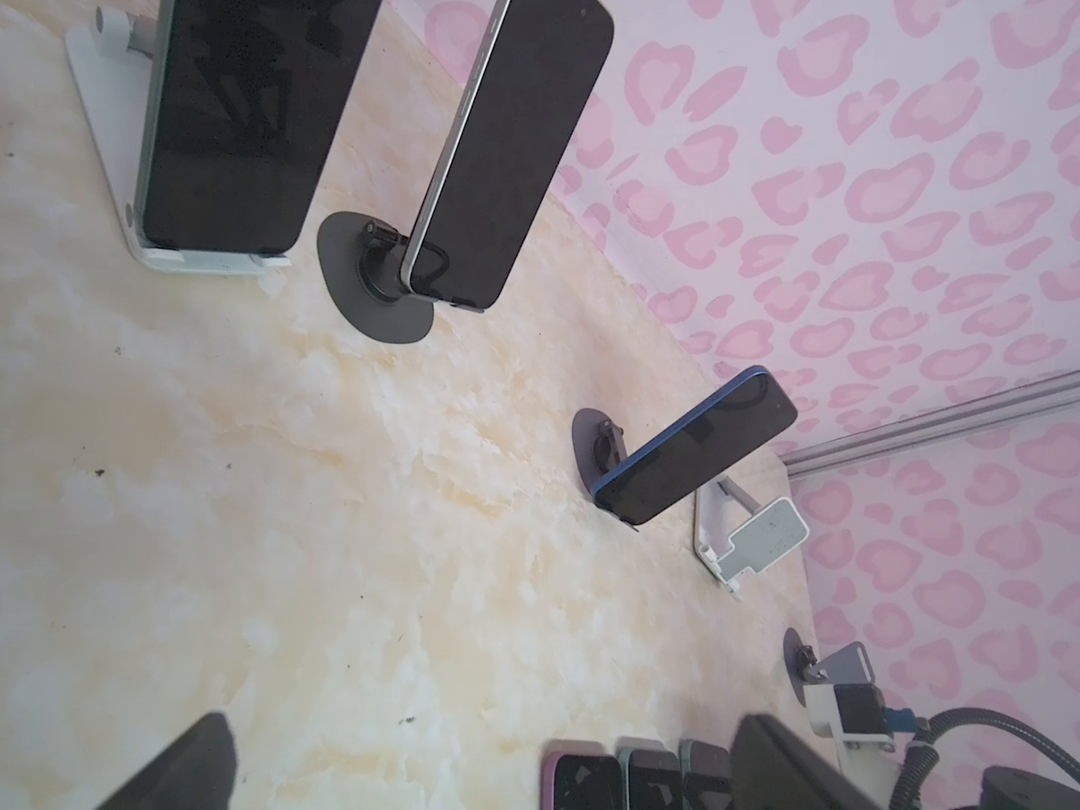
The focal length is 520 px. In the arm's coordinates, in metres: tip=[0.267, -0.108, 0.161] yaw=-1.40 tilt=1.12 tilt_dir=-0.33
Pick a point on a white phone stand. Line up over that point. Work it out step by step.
White phone stand: at (105, 123)
Spot straight below the gripper: (186, 732)
Offset right in the picture ≈ -0.086 m
Offset up in the picture ≈ 0.225 m
Picture right, in the arm's axes = (cos(yaw), sin(yaw)) = (cos(-1.40), sin(-1.40)) = (0.170, -0.985)
Picture up, in the arm's axes = (-sin(yaw), cos(yaw)) = (0.985, 0.170)
Move = offset right × picture right + offset up × picture up = -0.086 × (0.170, -0.985) + 0.225 × (0.985, 0.170) = (0.207, 0.123) m
Target = tip + move = (0.267, -0.108) + (0.207, 0.123) = (0.474, 0.015) m
Distance to move = √(0.207² + 0.123²) = 0.241 m
Lined up before the move (within 0.02 m)? 0.241 ≥ 0.02, so no
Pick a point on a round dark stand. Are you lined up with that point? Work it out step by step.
Round dark stand: at (355, 283)
Spot straight below the gripper: (186, 732)
Offset right in the picture ≈ 0.042 m
Offset up in the picture ≈ 0.222 m
Picture right, in the arm's axes = (cos(yaw), sin(yaw)) = (cos(-1.40), sin(-1.40)) = (0.170, -0.985)
Picture up, in the arm's axes = (-sin(yaw), cos(yaw)) = (0.985, 0.170)
Move = offset right × picture right + offset up × picture up = 0.042 × (0.170, -0.985) + 0.222 × (0.985, 0.170) = (0.226, -0.004) m
Target = tip + move = (0.267, -0.108) + (0.226, -0.004) = (0.493, -0.112) m
Distance to move = √(0.226² + (-0.004)²) = 0.226 m
Lined up (within 0.02 m)? 0.226 ≥ 0.02, so no
